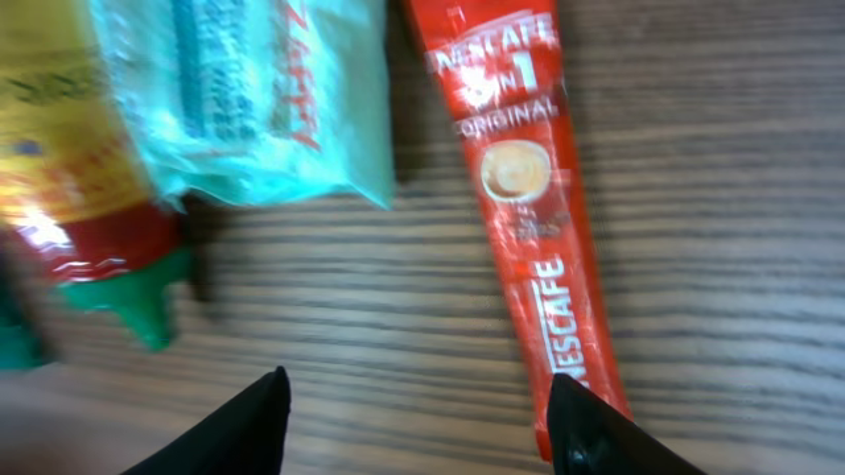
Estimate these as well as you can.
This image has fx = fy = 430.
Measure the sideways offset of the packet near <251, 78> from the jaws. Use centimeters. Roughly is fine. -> Left: 4 cm.
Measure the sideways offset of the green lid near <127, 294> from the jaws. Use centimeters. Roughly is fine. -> Left: 10 cm.
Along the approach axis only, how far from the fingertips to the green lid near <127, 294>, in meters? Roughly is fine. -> Roughly 0.05 m.
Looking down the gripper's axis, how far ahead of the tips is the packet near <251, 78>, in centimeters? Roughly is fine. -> Roughly 4 cm.
